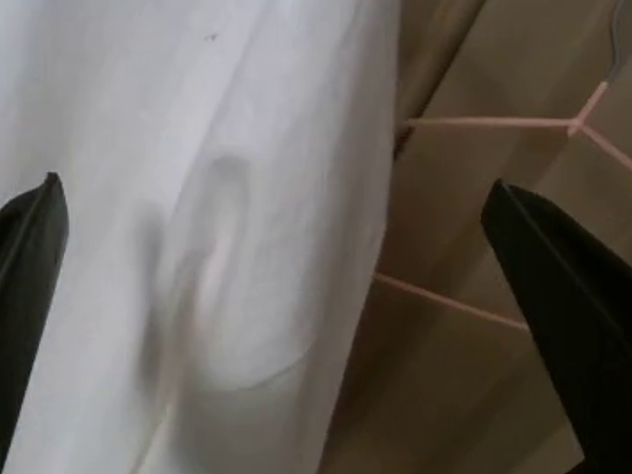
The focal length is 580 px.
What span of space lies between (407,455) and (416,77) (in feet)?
2.054

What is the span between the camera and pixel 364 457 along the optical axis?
1.078 m

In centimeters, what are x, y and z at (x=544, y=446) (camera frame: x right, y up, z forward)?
(30.6, -28.5, 82.5)

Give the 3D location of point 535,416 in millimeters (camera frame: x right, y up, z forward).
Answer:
(292, -243, 821)

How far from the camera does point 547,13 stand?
698 millimetres

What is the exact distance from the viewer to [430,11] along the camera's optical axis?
79.2cm

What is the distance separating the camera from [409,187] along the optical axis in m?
0.863

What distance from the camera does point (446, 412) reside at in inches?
36.55

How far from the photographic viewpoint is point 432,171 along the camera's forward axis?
2.737 ft

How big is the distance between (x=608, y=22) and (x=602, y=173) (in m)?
0.164

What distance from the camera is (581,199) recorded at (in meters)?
0.714

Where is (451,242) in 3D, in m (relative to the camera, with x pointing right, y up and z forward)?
(0.187, -0.007, 0.840)

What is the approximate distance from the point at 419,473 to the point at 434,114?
0.599 m

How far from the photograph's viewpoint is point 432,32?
78.8 centimetres

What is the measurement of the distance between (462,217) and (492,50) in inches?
8.71

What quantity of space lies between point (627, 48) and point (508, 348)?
1.313ft

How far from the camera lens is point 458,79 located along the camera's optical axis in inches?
30.83
